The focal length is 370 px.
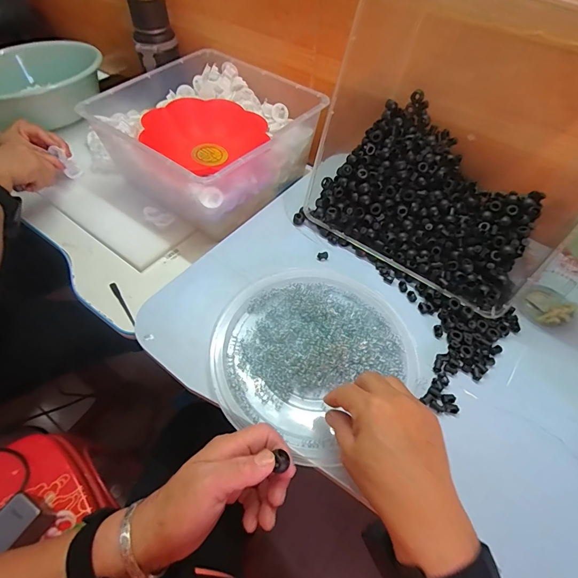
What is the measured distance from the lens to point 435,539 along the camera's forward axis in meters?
0.238

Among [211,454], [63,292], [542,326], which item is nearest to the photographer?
[211,454]

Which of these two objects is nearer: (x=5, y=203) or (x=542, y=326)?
(x=542, y=326)

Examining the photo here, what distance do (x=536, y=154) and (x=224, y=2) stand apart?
2.020 feet

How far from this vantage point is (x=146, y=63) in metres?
0.717

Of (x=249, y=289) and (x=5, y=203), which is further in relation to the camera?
(x=5, y=203)

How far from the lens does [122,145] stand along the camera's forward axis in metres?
0.606

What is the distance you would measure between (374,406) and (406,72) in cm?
47.1

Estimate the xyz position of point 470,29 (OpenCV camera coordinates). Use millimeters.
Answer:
(225, -320, 452)

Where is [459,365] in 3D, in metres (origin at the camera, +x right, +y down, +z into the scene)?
(0.202, 0.091, 0.433)

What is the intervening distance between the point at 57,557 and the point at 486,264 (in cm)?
53.3

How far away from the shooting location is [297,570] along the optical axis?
0.896 meters

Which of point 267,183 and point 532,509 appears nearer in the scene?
point 532,509

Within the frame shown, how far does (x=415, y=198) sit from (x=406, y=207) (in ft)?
0.064

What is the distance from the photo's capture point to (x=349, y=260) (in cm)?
52.4

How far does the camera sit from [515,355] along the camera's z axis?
1.470ft

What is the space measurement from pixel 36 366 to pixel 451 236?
0.774 meters

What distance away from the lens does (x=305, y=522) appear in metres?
0.935

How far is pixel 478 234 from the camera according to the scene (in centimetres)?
49.5

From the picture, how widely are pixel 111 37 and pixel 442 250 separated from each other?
106.5cm

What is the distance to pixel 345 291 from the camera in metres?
0.486

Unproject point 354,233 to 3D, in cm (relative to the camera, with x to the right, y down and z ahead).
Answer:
(9.5, -7.9, 52.6)

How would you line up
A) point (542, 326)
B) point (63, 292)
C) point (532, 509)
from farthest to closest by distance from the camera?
1. point (63, 292)
2. point (542, 326)
3. point (532, 509)
